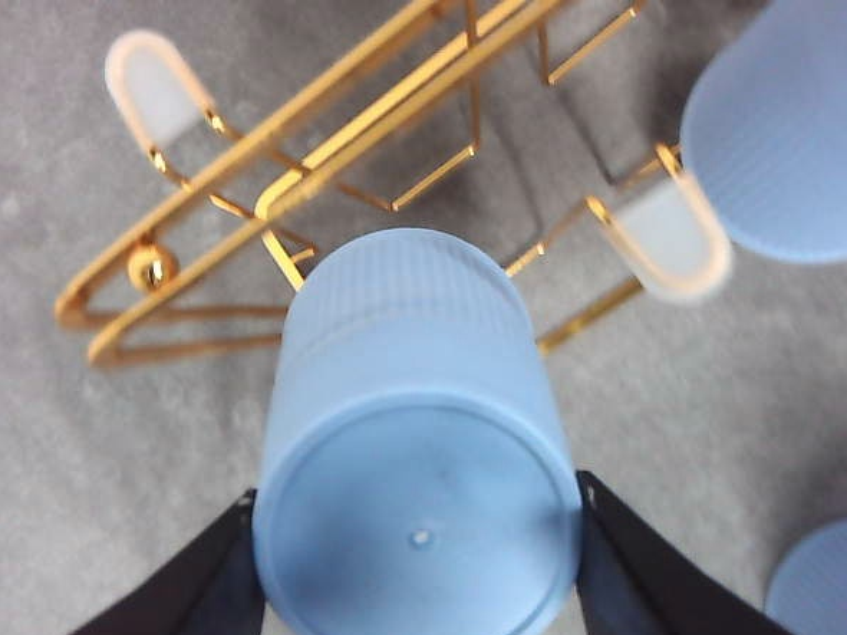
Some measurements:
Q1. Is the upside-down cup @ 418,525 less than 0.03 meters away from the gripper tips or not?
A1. yes

